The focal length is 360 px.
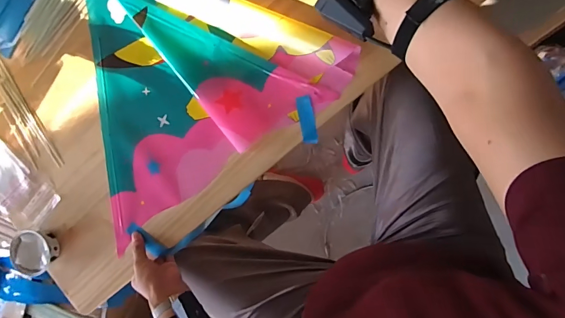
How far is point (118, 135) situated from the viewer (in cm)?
65.0

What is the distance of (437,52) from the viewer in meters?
0.345

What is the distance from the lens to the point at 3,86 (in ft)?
2.225

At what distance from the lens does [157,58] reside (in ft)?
2.073

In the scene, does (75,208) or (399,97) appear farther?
(75,208)

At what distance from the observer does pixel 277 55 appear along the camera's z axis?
1.976ft

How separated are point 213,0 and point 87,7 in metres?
0.238

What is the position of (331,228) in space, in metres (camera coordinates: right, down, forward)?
(0.158, 0.226, 1.172)

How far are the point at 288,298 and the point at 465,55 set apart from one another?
1.614 ft

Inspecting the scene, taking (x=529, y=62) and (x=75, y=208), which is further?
(x=75, y=208)

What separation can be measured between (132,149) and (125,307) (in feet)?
2.010

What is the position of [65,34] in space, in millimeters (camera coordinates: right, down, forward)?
(-393, -225, 657)

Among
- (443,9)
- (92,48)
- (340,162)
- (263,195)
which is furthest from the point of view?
(340,162)

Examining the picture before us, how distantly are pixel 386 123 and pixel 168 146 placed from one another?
38.1 centimetres

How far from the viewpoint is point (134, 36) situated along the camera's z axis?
0.630 meters

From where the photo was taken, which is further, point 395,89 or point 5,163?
point 5,163

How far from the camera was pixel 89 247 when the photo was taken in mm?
697

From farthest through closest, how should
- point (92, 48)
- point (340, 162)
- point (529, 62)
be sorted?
point (340, 162)
point (92, 48)
point (529, 62)

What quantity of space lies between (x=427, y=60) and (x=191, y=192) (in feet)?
1.483

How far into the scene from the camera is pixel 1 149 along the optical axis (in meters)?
0.689

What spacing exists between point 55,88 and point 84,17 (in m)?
0.142

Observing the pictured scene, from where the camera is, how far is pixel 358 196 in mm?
1165

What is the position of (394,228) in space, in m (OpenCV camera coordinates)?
(0.188, 0.116, 0.607)
